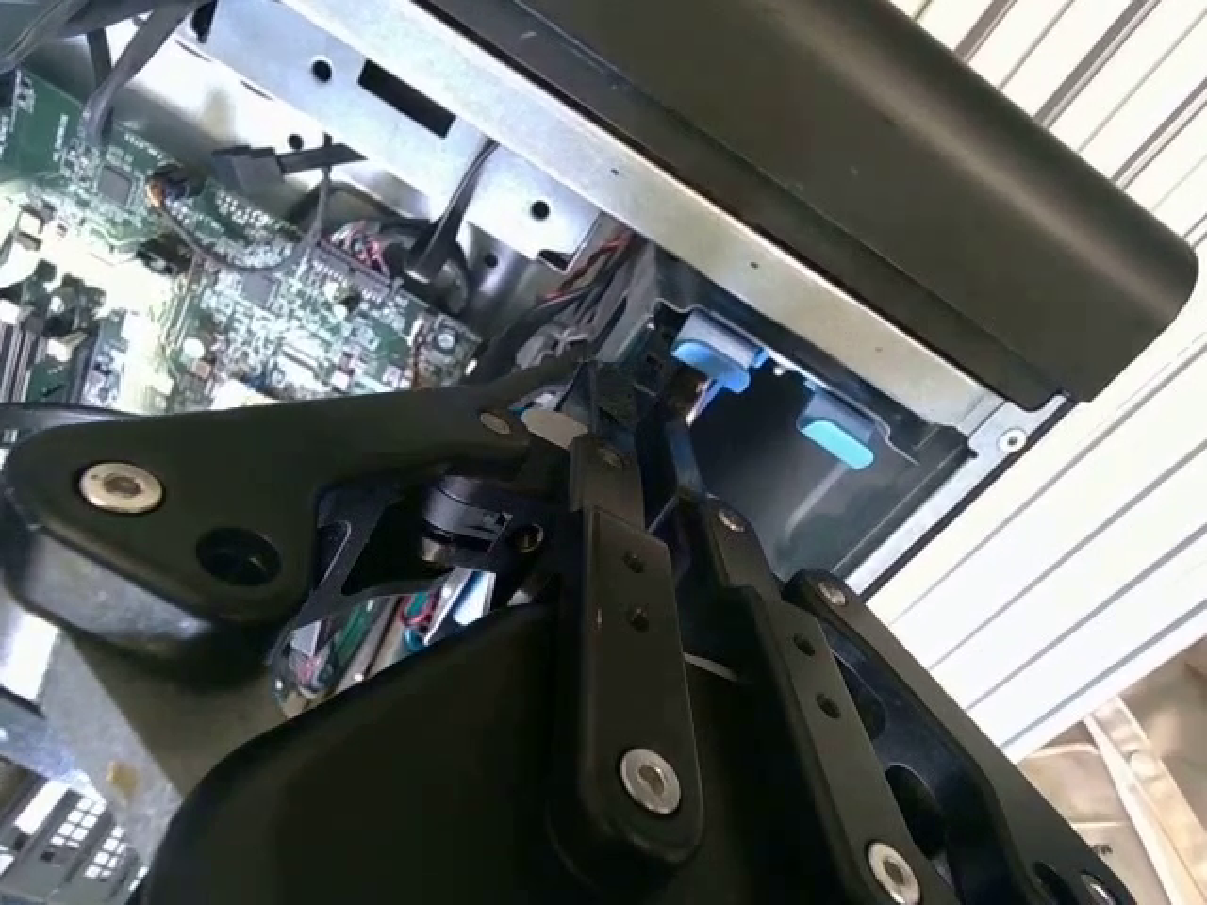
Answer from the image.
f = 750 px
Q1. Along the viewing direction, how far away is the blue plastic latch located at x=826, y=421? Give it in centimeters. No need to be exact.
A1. 15

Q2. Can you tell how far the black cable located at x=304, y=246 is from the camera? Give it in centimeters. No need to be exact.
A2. 28

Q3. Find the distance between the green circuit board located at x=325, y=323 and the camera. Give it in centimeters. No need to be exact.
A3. 29

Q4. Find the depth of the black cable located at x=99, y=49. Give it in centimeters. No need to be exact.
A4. 16

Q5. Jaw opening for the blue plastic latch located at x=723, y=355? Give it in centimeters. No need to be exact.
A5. 1

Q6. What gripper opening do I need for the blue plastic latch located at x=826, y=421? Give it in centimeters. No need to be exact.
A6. 1

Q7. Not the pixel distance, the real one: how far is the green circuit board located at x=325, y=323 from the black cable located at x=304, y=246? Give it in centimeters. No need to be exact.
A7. 3

